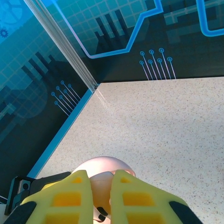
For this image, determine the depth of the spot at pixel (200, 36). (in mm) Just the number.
539
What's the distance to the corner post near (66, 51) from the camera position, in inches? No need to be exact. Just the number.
32
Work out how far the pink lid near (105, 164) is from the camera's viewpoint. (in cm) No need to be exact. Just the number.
12
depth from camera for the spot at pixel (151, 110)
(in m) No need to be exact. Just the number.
0.64
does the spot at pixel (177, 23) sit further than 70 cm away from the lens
No
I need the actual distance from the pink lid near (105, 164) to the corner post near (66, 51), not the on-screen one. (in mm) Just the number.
800
